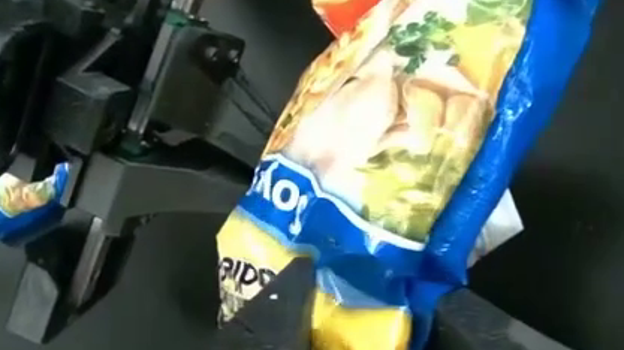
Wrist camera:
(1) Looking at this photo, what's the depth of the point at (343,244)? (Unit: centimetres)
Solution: 8.5 centimetres.
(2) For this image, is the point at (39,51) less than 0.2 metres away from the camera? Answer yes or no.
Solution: Yes.
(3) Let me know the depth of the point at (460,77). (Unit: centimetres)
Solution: 8.7 centimetres.
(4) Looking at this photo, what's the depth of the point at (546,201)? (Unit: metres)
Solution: 0.126 metres.
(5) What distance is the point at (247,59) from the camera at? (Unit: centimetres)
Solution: 23.1 centimetres.
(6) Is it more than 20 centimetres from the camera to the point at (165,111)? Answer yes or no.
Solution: No.
